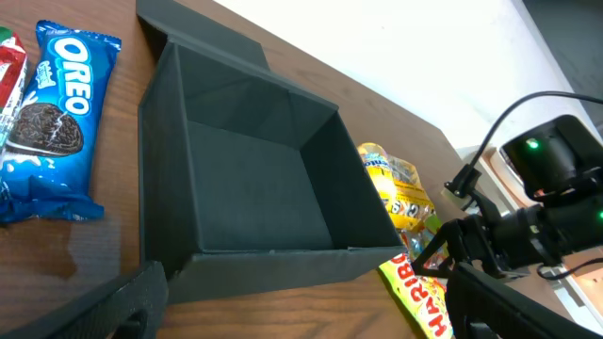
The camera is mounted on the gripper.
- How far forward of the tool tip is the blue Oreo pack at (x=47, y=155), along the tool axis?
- 84 mm
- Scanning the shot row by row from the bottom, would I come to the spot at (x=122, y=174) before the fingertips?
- no
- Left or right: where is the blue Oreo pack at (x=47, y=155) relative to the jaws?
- left
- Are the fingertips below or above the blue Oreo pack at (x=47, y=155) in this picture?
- below
